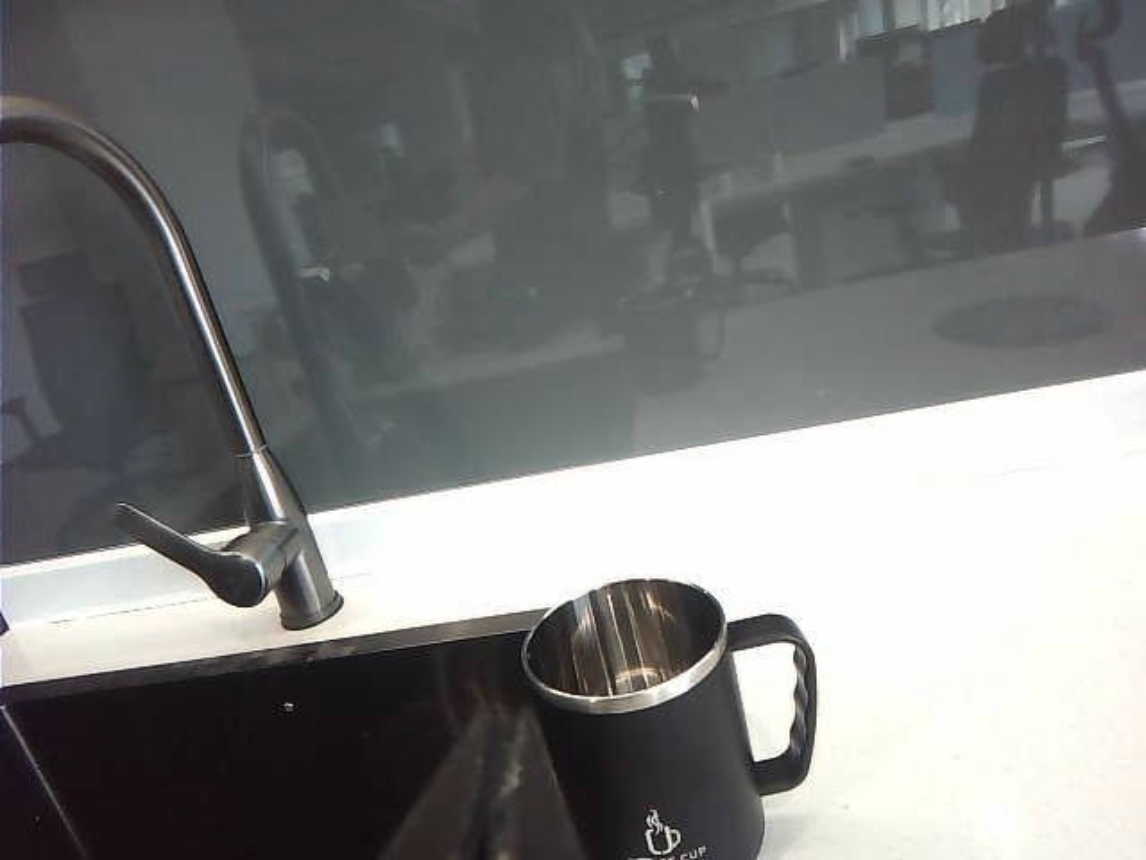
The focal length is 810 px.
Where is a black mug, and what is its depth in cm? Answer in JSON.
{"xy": [631, 672], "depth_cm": 36.4}
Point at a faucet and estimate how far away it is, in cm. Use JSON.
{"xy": [276, 556], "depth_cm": 58.6}
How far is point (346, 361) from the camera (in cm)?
65.6
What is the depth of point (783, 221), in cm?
58.9
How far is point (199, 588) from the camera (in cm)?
71.7
